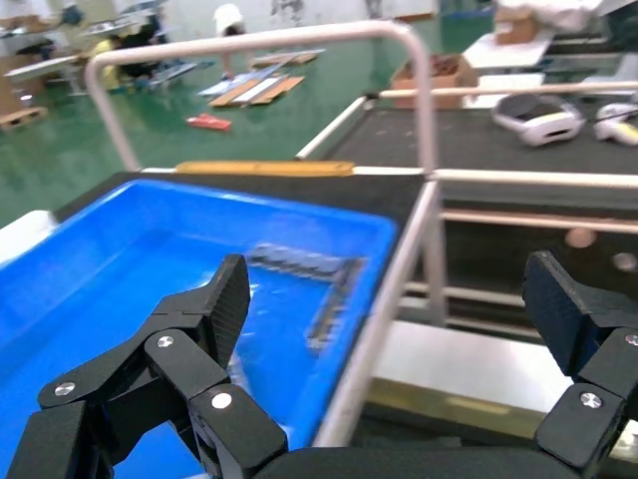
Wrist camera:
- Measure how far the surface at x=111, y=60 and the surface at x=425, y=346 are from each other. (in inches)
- The real-world distance between the surface at x=111, y=60 and the surface at x=425, y=346 is approximately 28.8 inches.
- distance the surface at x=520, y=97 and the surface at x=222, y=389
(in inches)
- The surface at x=222, y=389 lies at a distance from the surface at x=520, y=97 of about 58.9 inches.
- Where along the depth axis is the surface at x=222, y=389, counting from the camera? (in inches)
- The distance from the camera to the surface at x=222, y=389 comes out to 3.6 inches.
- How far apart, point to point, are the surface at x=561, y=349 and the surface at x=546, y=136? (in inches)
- The direct distance between the surface at x=561, y=349 and the surface at x=546, y=136 works out to 48.8 inches.
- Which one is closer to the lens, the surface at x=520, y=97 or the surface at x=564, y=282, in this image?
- Of the surface at x=520, y=97 and the surface at x=564, y=282, nearest the camera position is the surface at x=564, y=282.
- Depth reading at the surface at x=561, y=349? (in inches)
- The z-distance from the camera to the surface at x=561, y=349 is 4.8 inches.
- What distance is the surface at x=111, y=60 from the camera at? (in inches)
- The distance between the lens and the surface at x=111, y=60 is 31.3 inches.
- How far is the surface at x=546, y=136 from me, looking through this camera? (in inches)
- From the viewpoint of this photo, the surface at x=546, y=136 is 46.2 inches away.
